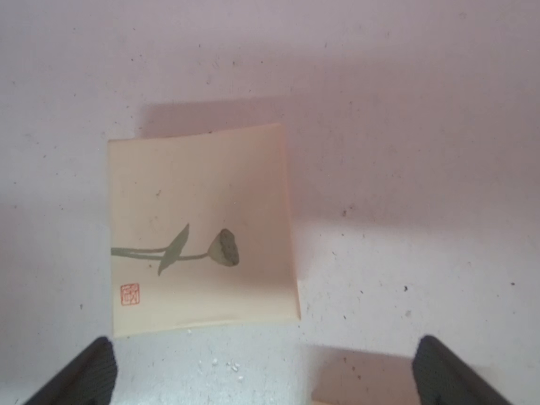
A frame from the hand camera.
Query: Shift the hand to face the lotus-print lift-off lid box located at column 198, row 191: how much over and up or down? Roughly is fine.
Result: 0.03 metres left and 0.01 metres up
Query: what is distance of the lotus-print lift-off lid box to the camera
Roughly is fine.
Result: around 0.15 metres
